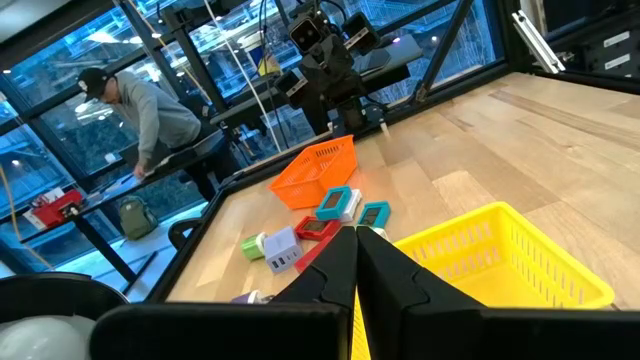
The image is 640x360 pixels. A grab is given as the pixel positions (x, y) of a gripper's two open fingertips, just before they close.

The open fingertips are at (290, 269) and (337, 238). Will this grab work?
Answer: No

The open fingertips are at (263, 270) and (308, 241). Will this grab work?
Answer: Yes

